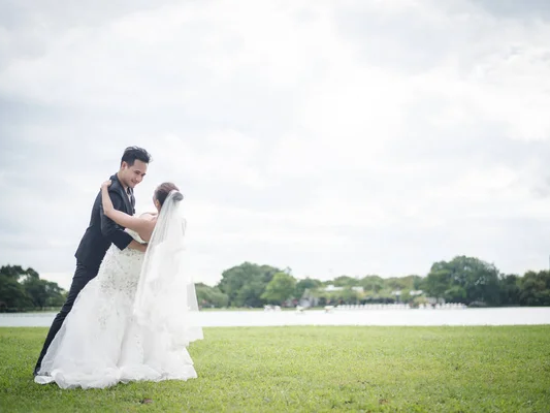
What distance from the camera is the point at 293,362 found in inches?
374

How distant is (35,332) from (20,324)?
11.8 metres

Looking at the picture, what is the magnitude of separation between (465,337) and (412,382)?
29.8 feet

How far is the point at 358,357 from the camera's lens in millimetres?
10283

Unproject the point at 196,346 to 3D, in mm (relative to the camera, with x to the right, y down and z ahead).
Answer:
(-2152, 3832, 13448)

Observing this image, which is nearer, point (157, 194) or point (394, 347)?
point (157, 194)

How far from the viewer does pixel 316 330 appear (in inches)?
779

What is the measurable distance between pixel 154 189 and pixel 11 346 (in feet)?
27.6

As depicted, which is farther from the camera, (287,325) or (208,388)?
(287,325)

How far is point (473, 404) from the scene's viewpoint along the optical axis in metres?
5.87

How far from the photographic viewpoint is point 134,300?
7.49 m

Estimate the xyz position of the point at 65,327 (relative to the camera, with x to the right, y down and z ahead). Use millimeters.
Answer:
(-3128, 1810, 7297)

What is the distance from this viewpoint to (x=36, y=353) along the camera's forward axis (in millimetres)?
11269

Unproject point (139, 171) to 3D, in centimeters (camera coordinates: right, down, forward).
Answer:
(-212, -54, 767)

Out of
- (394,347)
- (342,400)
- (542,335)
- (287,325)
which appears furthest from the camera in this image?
(287,325)

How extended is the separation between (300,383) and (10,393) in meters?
3.94

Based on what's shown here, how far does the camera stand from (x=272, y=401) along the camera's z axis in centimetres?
598

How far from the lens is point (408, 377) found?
776 centimetres

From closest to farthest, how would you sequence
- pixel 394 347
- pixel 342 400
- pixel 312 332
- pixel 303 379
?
pixel 342 400, pixel 303 379, pixel 394 347, pixel 312 332

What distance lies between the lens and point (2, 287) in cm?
6624

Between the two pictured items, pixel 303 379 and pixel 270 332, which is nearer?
pixel 303 379

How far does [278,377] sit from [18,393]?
146 inches

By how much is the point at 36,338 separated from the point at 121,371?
10.8 meters
